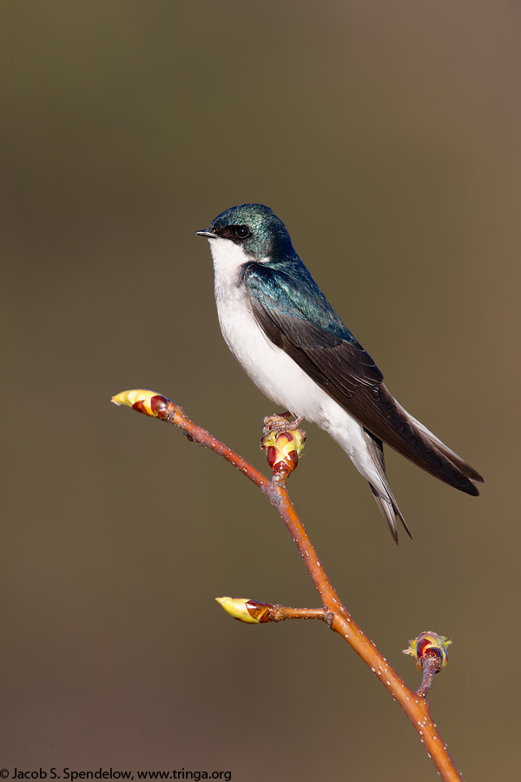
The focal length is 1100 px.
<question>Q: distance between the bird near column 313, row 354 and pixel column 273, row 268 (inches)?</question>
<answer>1.3 in</answer>
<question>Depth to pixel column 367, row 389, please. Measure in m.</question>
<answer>0.358 m</answer>
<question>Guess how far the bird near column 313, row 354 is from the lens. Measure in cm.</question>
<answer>36.0 cm</answer>
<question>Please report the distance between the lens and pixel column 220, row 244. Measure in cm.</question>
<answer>37.9 cm</answer>
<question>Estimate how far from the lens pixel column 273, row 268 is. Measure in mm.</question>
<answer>370 mm</answer>
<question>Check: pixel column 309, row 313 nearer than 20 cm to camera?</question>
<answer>No</answer>
